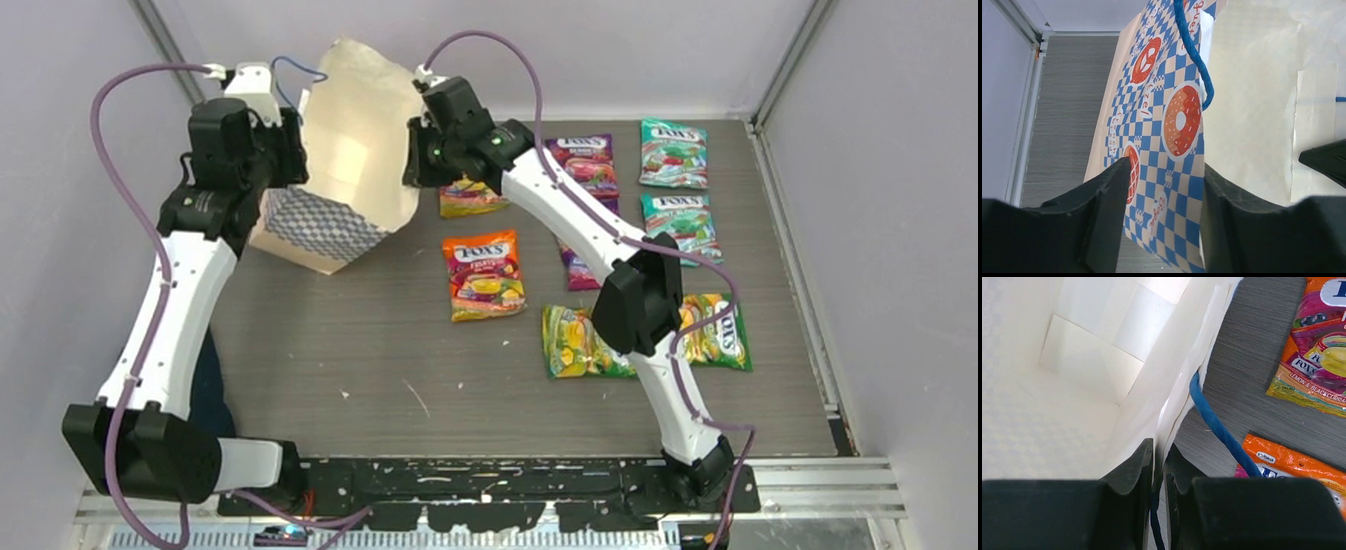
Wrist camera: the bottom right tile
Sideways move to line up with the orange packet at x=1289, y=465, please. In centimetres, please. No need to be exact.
right: 16
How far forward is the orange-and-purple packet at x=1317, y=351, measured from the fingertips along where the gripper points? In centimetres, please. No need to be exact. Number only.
13
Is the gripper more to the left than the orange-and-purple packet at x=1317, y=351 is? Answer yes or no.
Yes
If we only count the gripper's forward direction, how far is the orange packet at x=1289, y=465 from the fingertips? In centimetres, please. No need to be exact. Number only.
5
